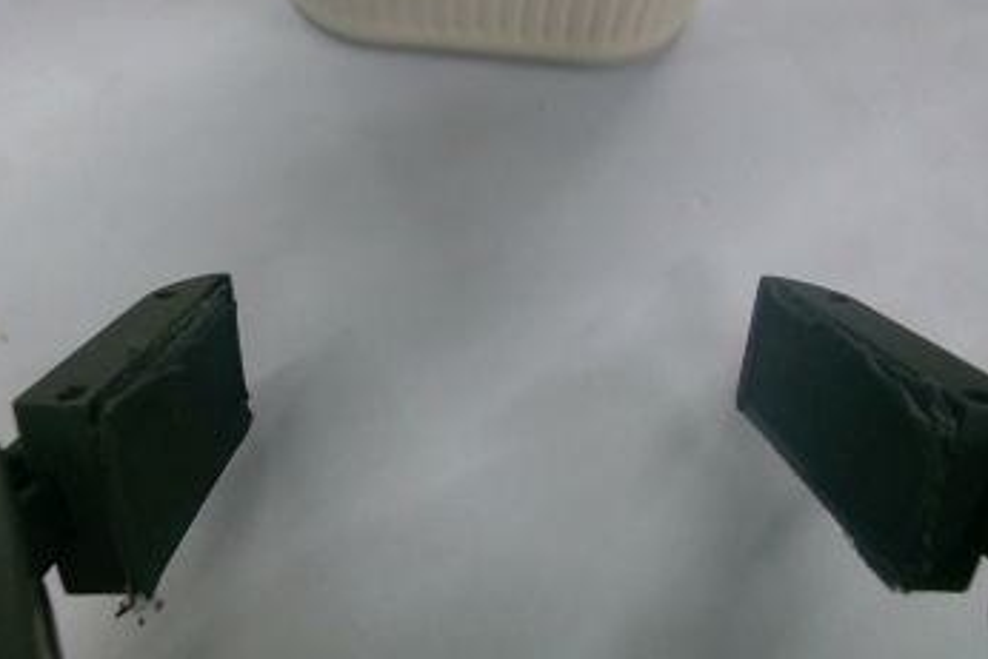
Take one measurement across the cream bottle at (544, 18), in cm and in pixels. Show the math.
True size ≈ 8.7 cm
Edge pixels: (306, 18), (686, 18)
Size in pixels = 686 - 306 = 380 px
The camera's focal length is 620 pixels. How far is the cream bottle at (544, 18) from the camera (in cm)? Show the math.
Distance from the camera = focal length * true size / size in pixels = 620 * 8.7 / 380 = 14.2 cm
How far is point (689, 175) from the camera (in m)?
0.132
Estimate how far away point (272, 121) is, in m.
0.137
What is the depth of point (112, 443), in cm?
6.5
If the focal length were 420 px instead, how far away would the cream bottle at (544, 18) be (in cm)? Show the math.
Distance from the camera = focal length * true size / size in pixels = 420 * 8.7 / 380 = 9.6 cm
